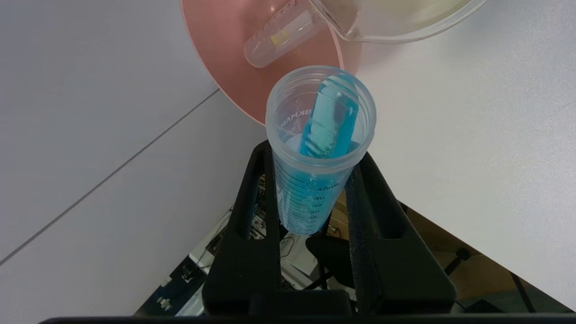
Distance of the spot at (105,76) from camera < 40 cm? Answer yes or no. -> yes
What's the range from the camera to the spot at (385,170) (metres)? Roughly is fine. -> approx. 0.33 m
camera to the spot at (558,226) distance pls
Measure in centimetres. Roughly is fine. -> approx. 24 cm
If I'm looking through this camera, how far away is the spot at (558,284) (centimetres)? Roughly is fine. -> approx. 29 cm
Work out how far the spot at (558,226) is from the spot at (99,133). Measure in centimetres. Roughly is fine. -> approx. 44 cm
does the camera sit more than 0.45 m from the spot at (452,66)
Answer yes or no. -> no
